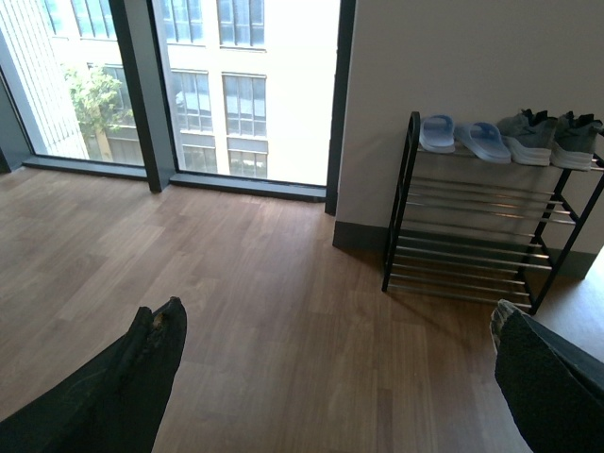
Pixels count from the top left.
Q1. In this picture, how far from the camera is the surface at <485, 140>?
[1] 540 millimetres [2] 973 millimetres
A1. 2

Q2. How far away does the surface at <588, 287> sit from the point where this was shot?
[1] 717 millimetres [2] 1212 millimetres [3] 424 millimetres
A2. 2

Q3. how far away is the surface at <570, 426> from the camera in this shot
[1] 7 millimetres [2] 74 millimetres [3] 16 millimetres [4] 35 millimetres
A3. 2

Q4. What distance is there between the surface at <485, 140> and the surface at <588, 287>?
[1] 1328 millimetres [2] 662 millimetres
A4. 2

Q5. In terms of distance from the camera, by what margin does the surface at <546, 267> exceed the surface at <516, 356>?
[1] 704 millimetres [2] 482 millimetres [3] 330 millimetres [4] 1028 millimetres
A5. 4

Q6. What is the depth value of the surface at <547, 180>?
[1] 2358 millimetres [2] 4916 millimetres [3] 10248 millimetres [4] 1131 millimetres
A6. 4

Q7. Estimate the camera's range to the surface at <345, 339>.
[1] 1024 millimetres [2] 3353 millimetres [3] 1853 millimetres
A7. 1

